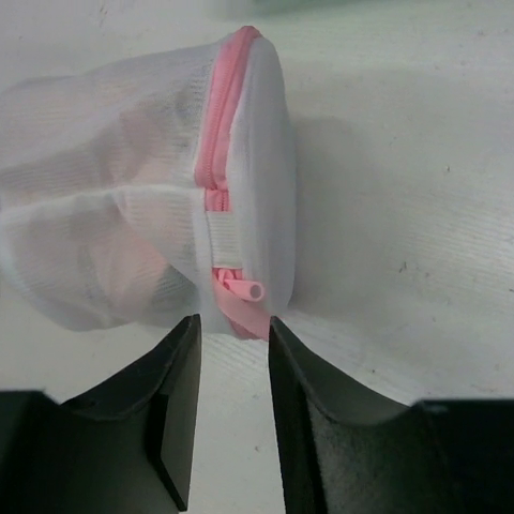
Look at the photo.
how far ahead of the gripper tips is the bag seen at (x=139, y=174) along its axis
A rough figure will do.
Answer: 7 cm
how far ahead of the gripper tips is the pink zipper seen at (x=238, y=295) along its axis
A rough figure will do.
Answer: 2 cm
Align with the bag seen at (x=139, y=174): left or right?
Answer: left
